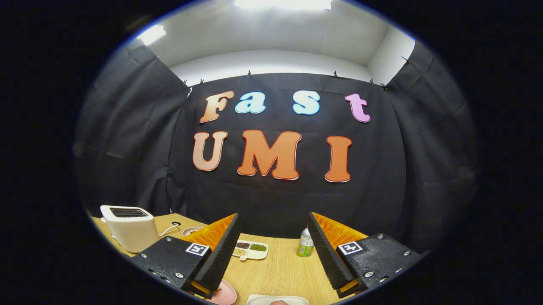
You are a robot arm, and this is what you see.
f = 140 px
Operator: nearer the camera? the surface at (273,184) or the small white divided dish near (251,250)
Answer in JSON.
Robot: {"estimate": "small white divided dish near (251,250)"}
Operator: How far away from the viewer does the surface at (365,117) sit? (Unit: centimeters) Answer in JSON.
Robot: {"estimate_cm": 80.9}
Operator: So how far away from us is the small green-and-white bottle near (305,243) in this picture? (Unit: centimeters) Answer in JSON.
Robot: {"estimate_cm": 39.7}
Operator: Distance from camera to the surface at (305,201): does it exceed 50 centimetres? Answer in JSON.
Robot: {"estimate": true}
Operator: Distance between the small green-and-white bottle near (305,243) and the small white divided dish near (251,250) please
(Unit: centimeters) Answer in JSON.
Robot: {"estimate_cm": 21.6}
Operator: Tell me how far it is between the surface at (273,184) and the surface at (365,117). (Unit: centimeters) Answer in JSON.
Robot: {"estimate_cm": 82.3}
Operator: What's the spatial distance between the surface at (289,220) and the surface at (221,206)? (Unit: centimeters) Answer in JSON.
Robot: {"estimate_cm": 44.5}
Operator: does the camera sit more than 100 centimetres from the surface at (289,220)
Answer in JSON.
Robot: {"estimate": false}
